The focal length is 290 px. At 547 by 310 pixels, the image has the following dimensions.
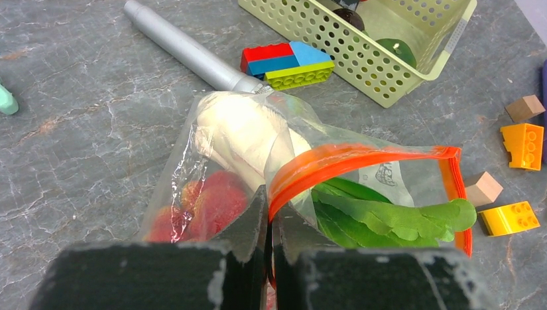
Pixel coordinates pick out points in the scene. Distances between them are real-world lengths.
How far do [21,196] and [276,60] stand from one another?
30.1 cm

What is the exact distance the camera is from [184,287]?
0.031 metres

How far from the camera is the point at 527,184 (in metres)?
0.408

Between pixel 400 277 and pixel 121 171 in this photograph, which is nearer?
pixel 400 277

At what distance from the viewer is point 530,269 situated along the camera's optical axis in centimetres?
35.5

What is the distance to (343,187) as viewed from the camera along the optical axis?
0.190 metres

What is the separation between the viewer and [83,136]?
30.3 centimetres

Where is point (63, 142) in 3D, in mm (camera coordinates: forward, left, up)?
(297, 218, 13)

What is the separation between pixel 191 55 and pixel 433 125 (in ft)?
1.133

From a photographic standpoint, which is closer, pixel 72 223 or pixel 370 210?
pixel 370 210

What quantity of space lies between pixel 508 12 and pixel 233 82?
0.614m

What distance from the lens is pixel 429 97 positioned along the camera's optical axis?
43.2 cm

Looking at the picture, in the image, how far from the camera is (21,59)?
321 millimetres

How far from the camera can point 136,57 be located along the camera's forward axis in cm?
35.3

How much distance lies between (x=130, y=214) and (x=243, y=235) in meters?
0.242

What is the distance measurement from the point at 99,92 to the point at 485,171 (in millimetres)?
480

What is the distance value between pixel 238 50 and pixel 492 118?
1.331ft

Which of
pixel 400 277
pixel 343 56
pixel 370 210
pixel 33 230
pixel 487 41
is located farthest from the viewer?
pixel 487 41

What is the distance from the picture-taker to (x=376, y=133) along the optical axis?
1.268ft

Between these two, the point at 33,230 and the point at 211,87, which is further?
the point at 211,87

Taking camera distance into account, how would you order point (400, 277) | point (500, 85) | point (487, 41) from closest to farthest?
1. point (400, 277)
2. point (500, 85)
3. point (487, 41)

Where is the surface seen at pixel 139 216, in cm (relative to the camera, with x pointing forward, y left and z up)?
(28.5, 13.3, -6.1)

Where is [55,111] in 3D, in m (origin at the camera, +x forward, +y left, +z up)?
(0.307, 0.235, 0.046)
